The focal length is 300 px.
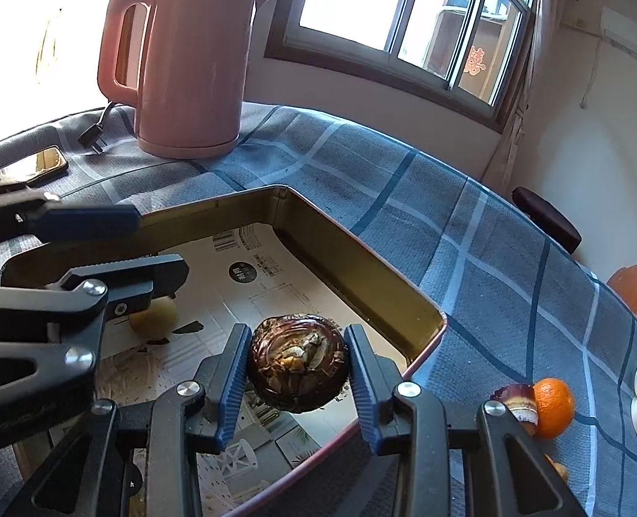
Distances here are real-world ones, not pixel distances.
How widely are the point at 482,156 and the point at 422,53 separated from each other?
0.964 metres

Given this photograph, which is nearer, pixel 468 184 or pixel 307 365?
pixel 307 365

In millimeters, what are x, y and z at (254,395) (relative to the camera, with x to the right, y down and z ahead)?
(-30, 67, 132)

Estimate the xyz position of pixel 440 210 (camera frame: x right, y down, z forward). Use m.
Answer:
(0.133, -0.051, 0.303)

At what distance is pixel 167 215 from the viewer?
15.4 cm

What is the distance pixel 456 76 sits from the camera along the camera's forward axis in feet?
4.422

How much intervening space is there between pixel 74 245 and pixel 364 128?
358 mm

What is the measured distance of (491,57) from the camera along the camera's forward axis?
1.435m

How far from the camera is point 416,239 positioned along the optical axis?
0.897 feet

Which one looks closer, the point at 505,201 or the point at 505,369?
the point at 505,369

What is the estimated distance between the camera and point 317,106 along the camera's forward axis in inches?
43.67

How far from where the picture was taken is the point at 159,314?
0.137 metres

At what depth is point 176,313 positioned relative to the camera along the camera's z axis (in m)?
0.147

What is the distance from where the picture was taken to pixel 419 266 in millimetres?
252

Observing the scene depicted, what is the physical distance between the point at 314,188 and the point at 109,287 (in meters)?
0.252

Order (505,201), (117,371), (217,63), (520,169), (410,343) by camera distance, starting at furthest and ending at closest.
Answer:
(520,169) > (505,201) > (217,63) > (410,343) > (117,371)

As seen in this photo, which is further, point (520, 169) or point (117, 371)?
point (520, 169)

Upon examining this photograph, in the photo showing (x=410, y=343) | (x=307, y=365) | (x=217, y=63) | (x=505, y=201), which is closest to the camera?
(x=307, y=365)

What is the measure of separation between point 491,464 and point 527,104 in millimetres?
2450

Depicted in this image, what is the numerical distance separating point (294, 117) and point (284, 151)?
6.9cm

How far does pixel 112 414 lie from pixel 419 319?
15.2 centimetres

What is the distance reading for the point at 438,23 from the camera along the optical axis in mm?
1118

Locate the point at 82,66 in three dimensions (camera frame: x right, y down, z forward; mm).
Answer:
(-772, -650, 592)
